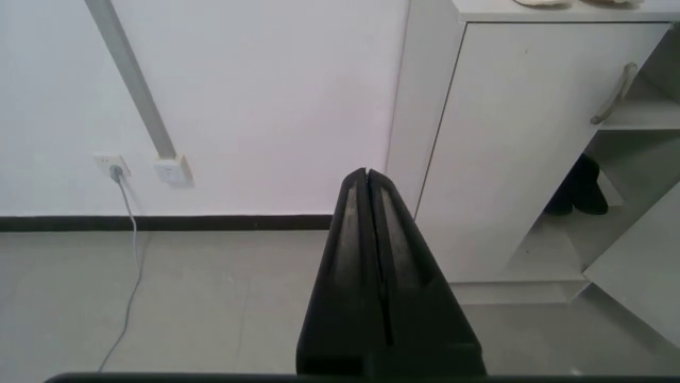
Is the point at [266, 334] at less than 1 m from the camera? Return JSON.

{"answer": true}

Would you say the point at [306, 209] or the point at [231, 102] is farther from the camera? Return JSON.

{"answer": "point at [306, 209]"}

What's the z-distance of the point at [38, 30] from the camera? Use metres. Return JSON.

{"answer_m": 0.59}

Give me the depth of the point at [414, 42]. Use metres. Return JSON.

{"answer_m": 0.53}

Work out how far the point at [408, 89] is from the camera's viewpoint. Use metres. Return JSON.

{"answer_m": 0.59}

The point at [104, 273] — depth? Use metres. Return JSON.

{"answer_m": 0.88}

